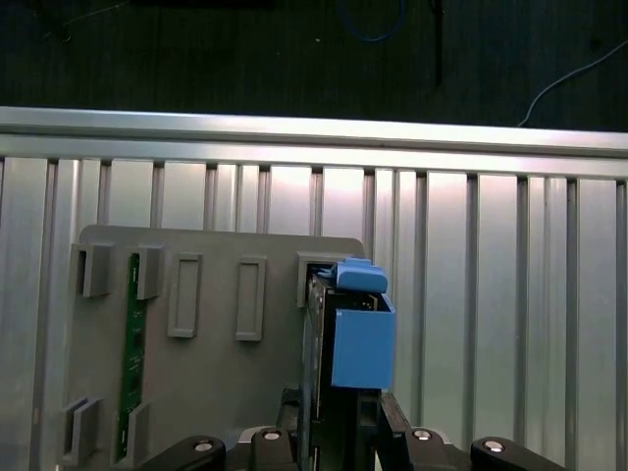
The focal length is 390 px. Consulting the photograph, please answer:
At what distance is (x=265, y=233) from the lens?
290 mm

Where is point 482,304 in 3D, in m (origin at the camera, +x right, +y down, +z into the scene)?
(0.127, 0.049, 0.294)

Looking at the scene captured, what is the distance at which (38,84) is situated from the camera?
1.097 meters

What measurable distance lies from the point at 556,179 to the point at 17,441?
1.467 feet

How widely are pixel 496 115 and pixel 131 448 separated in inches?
48.40

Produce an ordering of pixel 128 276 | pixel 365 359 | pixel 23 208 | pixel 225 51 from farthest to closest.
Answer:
pixel 225 51
pixel 23 208
pixel 128 276
pixel 365 359

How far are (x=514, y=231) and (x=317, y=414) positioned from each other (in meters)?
0.235

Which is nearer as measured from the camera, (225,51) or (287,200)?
(287,200)

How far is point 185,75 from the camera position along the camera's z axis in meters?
1.110

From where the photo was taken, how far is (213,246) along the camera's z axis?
278mm

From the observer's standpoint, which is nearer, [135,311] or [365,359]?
[365,359]

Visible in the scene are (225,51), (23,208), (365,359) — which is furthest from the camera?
(225,51)

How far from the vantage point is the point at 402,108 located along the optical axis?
3.727 feet

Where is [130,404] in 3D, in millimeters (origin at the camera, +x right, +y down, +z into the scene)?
(-123, 110, 257)

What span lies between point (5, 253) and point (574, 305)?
43.0cm

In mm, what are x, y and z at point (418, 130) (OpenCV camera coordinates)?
(80, -84, 296)

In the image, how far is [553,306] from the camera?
29.5cm

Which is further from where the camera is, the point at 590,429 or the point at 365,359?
the point at 590,429

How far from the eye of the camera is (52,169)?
28.7cm

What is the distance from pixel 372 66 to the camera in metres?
1.137

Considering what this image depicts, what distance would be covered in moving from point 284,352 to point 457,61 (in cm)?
116.4

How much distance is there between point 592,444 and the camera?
0.292 metres

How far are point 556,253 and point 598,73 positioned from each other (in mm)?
1226
